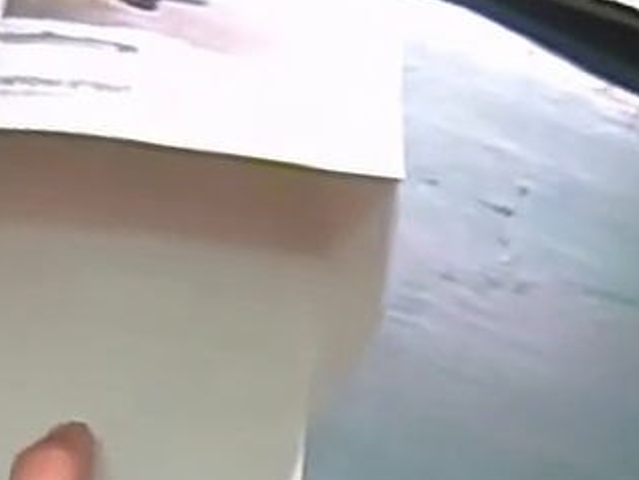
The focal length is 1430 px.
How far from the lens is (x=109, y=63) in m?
0.42

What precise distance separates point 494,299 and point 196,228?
0.19m

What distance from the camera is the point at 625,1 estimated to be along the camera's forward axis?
0.68 meters

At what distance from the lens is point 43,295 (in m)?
0.41

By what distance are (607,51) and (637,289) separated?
13.9 centimetres

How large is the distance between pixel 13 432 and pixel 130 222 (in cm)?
6.9

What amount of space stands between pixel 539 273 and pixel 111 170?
22.9 cm

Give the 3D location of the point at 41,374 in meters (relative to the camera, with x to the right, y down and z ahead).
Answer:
(-0.081, 0.039, 0.412)

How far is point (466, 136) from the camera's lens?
24.38 inches

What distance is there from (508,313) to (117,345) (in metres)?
0.20

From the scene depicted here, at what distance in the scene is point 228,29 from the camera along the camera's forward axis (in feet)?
1.42

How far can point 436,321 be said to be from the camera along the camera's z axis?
22.03 inches

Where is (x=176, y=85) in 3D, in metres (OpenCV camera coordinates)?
(-0.042, -0.045, 0.417)

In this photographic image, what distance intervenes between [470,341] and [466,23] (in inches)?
6.61

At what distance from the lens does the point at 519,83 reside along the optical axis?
2.113 ft

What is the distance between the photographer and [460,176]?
605mm

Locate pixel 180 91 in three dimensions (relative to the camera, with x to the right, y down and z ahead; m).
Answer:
(-0.041, -0.044, 0.416)

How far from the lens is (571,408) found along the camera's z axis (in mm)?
549
